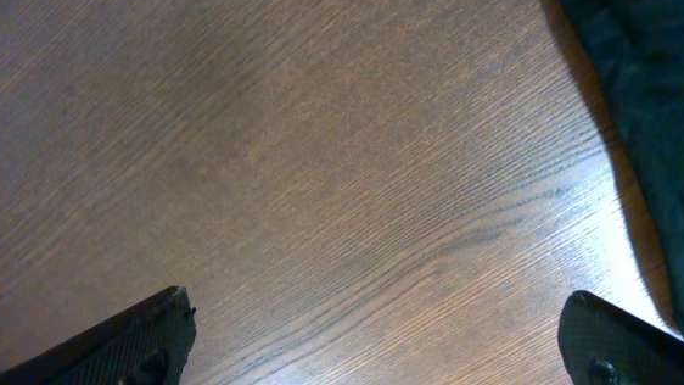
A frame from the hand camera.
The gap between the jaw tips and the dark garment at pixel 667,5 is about 21.7 cm.
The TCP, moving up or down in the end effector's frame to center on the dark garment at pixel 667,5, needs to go 6.2 cm up.
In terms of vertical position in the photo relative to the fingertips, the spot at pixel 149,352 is further down.
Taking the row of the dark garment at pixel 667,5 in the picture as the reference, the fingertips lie below it.
